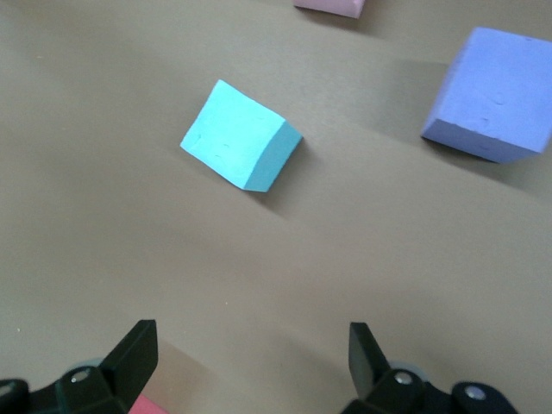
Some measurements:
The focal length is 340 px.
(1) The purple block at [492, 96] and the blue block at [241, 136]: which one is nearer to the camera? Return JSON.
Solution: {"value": "purple block"}
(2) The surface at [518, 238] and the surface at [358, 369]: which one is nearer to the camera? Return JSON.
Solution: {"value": "surface at [358, 369]"}
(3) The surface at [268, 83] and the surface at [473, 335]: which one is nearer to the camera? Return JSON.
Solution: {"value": "surface at [473, 335]"}
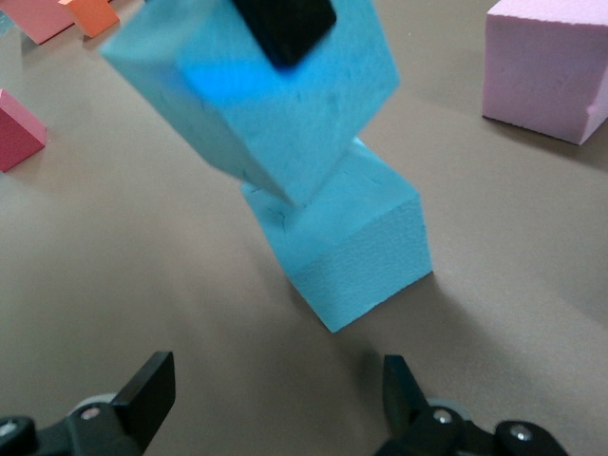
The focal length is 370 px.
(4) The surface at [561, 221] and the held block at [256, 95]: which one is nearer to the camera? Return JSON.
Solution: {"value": "held block at [256, 95]"}
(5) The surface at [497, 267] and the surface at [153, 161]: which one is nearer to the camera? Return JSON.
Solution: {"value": "surface at [497, 267]"}
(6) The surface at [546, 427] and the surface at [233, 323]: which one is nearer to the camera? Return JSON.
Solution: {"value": "surface at [546, 427]"}
